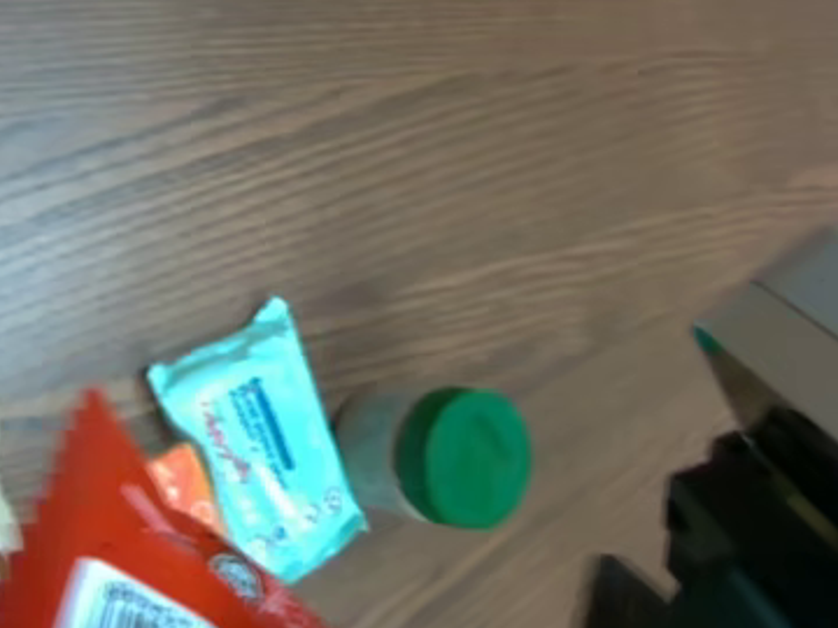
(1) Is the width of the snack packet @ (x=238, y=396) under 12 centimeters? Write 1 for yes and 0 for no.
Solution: 1
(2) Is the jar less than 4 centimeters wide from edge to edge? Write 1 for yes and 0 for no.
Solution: 0
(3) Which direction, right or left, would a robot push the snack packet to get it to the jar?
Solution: right
